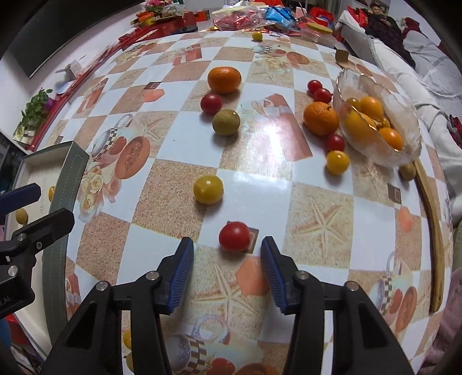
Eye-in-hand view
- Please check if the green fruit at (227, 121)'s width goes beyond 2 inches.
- nope
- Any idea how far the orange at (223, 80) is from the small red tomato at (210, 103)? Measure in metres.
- 0.036 metres
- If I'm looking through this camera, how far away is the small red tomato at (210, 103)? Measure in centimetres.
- 16.0 centimetres
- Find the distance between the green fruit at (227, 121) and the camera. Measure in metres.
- 0.144 metres
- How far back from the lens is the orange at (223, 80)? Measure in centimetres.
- 16.3 centimetres
